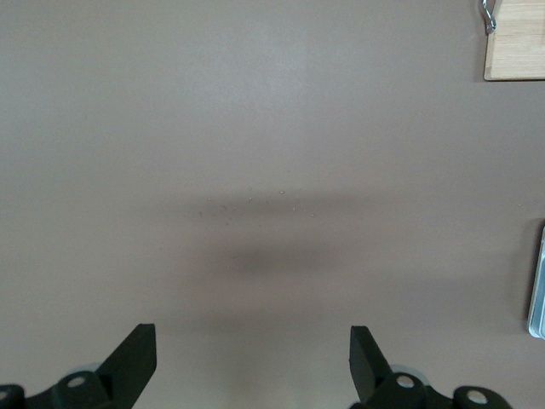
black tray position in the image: Not found
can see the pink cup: No
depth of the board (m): 0.440
